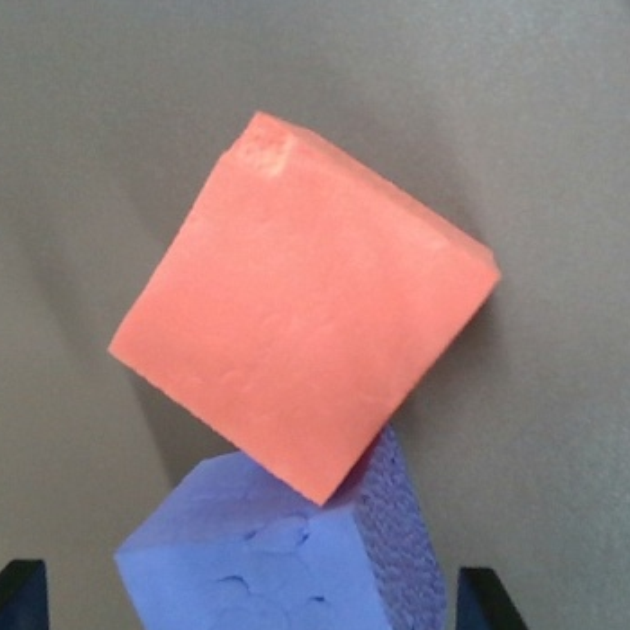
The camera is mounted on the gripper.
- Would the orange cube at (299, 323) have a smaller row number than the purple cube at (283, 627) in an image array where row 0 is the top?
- Yes
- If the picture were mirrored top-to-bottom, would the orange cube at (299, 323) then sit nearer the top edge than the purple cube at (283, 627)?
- No
